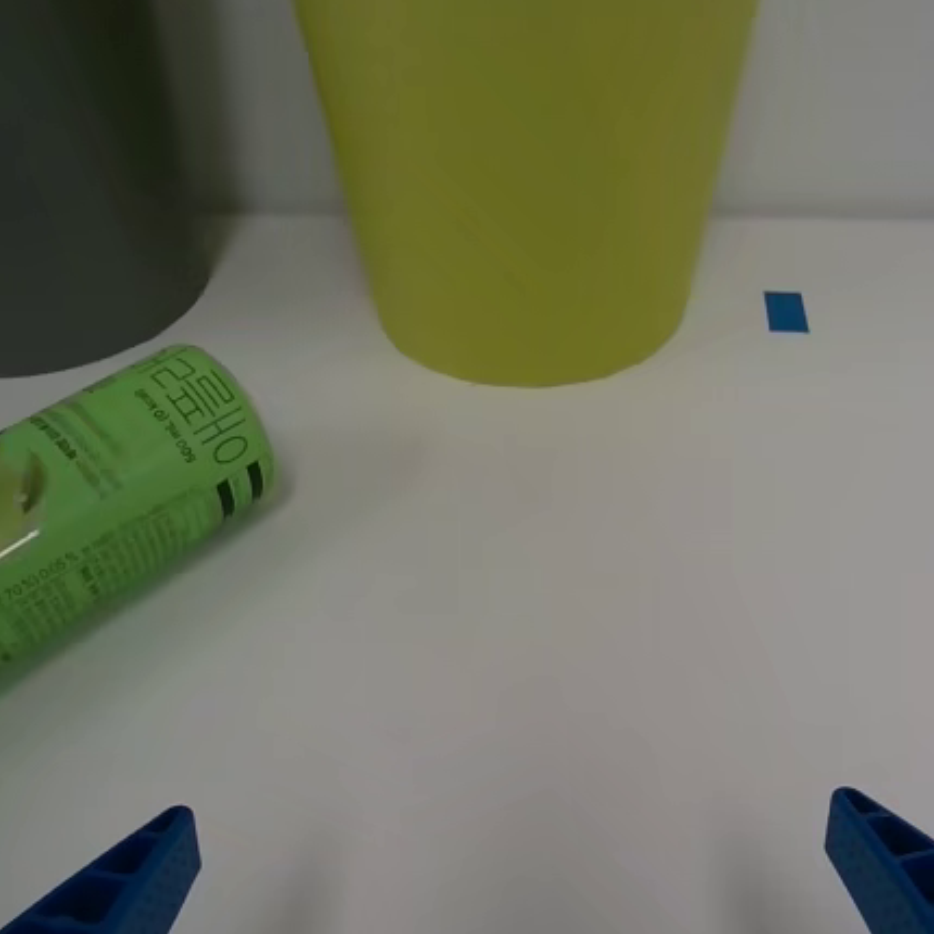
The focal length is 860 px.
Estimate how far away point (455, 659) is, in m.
0.28
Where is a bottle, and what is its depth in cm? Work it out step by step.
Position in the image: (83, 502)
Edge pixels: (43, 412), (149, 577)
Size in pixels = √((149 - 43)² + (577 - 412)²) = 196 px
True size ≈ 6.3 cm
Depth = focal length × true size / size in pixels = 860 × 6.3 / 196 = 27.6 cm
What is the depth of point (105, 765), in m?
0.26
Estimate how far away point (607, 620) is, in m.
0.29
